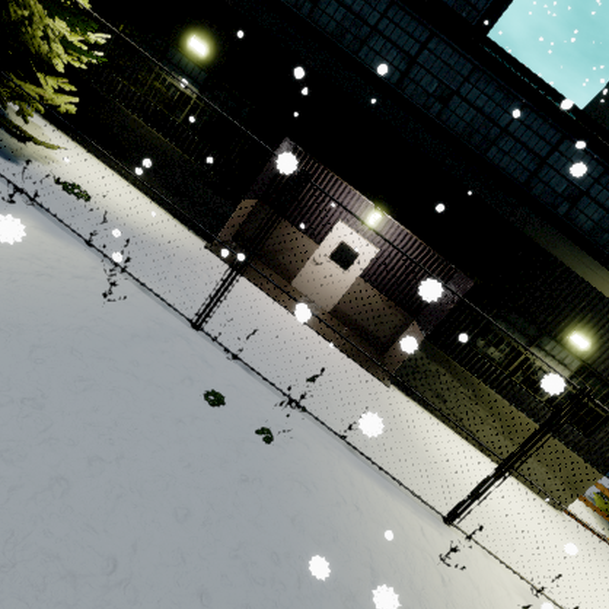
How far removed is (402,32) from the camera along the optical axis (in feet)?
36.4

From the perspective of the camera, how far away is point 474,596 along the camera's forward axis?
6552mm

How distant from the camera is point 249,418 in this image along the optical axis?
6.51 metres

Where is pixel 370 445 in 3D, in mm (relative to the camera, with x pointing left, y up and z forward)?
(-1175, -2563, 8517)

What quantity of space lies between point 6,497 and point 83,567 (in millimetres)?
772

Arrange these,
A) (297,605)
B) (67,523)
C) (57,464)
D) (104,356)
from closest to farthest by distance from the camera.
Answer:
1. (67,523)
2. (57,464)
3. (297,605)
4. (104,356)

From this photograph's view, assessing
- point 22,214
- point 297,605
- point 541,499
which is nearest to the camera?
point 297,605

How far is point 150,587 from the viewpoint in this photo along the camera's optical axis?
3.51 metres

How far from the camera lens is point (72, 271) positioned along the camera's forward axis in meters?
6.62

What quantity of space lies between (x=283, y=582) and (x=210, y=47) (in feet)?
37.9

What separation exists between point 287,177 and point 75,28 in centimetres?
663

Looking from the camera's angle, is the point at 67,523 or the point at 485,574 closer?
the point at 67,523

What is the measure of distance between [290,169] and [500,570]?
766 cm

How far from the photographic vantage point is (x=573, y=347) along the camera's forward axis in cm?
1211

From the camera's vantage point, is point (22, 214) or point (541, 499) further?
point (541, 499)

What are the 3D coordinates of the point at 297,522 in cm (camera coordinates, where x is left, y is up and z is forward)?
(9, -251, 534)

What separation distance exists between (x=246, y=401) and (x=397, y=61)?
29.3 ft

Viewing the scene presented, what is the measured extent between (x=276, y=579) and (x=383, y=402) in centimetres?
696

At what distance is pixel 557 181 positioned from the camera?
11.5 meters

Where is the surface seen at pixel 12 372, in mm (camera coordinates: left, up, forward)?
(2825, -657, 4341)

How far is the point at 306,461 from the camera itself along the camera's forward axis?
6.59 meters

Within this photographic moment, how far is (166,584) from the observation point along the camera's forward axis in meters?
3.61

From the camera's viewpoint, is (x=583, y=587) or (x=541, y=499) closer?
(x=583, y=587)
